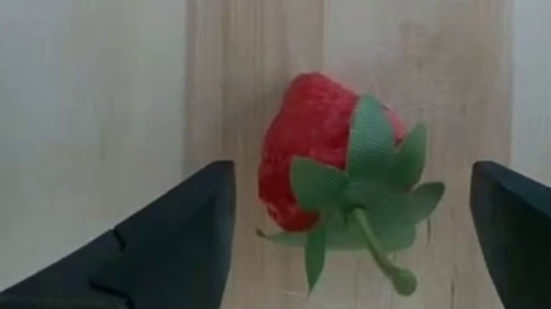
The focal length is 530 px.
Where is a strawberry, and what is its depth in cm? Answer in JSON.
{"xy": [343, 157], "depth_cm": 9.1}
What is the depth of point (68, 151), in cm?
12.2
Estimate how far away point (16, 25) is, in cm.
12.5
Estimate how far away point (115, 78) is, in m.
0.123
